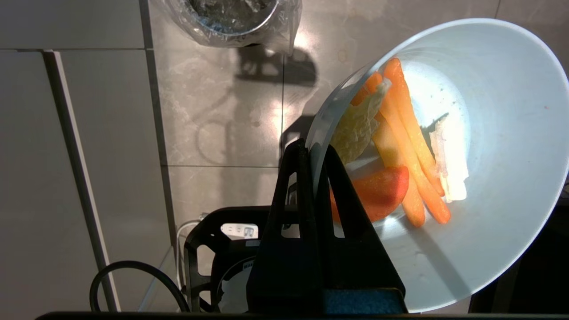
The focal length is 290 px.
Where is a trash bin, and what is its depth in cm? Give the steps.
Pixel: (230, 18)
Edges: (178, 26), (298, 26)
Apparent span = 298 - 178 = 120 px
Physical span ≈ 23.8 cm
Depth = focal length · physical span / apparent span = 290 · 23.8 / 120 = 57.5 cm
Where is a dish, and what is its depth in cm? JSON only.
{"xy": [498, 178], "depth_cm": 19.3}
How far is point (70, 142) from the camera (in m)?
0.459
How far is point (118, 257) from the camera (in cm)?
61.1
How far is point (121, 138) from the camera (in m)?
0.615
